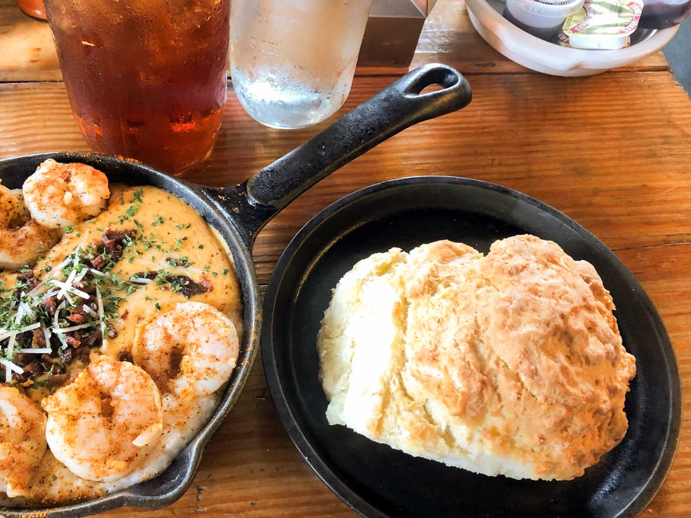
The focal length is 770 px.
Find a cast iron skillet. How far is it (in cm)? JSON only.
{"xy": [434, 484], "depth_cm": 31.6}
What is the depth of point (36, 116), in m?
0.43
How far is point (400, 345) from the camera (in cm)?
30.8
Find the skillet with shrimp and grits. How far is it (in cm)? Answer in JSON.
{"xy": [53, 336], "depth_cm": 30.8}
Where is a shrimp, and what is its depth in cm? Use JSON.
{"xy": [104, 419], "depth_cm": 28.1}
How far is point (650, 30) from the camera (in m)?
0.47
